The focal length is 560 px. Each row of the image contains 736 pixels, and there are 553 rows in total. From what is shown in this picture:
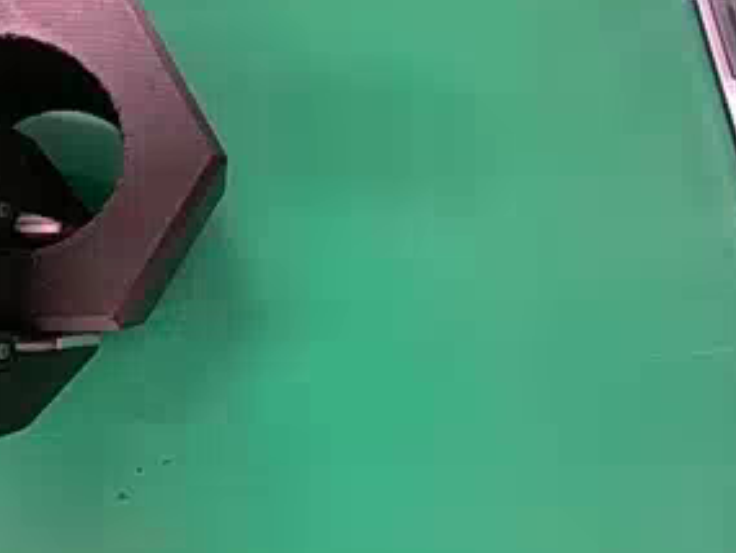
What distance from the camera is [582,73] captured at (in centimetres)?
33.4

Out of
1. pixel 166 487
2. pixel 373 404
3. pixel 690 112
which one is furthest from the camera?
pixel 690 112

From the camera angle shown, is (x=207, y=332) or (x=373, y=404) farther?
(x=373, y=404)

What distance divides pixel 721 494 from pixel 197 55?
329 mm

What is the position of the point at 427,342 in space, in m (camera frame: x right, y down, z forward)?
(0.024, 0.028, 0.237)

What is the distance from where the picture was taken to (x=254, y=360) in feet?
0.660

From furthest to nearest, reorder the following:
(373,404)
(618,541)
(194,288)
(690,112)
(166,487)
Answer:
1. (690,112)
2. (618,541)
3. (373,404)
4. (194,288)
5. (166,487)

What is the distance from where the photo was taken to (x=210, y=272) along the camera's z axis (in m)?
0.202

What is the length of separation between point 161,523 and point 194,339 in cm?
6.1

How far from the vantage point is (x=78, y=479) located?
0.166 metres

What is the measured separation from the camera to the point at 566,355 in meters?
0.272

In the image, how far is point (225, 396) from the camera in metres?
0.193

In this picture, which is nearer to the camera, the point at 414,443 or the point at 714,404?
the point at 414,443

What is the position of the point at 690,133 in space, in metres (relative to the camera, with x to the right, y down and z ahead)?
(0.203, -0.090, 0.368)

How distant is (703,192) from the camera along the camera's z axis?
0.358 meters

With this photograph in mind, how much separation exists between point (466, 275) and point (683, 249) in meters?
0.157

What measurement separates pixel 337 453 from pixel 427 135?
15.1cm

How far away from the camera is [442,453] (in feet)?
0.745

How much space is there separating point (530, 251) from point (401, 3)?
13.9cm

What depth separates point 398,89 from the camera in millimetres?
266

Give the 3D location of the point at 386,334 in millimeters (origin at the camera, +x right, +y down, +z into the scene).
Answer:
(7, 24, 229)

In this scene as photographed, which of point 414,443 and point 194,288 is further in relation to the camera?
point 414,443

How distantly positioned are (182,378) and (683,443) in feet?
0.825
